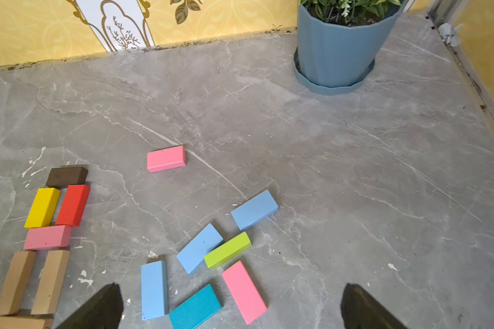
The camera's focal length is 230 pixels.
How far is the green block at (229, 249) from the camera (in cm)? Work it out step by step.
Actual size ≈ 6.3 cm
Edges: (206, 264), (249, 238)
Size in pixels = √((249 - 206)² + (264 - 238)²) = 50 px
Depth = focal length × actual size / size in pixels = 230 × 6.3 / 50 = 29.0 cm
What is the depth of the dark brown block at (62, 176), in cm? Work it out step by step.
Actual size ≈ 6.7 cm
Edges: (47, 180), (87, 172)
Size in pixels = √((87 - 47)² + (180 - 172)²) = 41 px
Depth = focal length × actual size / size in pixels = 230 × 6.7 / 41 = 37.6 cm
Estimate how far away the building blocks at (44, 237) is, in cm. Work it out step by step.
Actual size ≈ 6.8 cm
Edges: (26, 239), (70, 236)
Size in pixels = √((70 - 26)² + (239 - 236)²) = 44 px
Depth = focal length × actual size / size in pixels = 230 × 6.8 / 44 = 35.5 cm
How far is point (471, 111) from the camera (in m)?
0.368
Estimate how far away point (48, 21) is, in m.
0.506
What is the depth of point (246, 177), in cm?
36.3
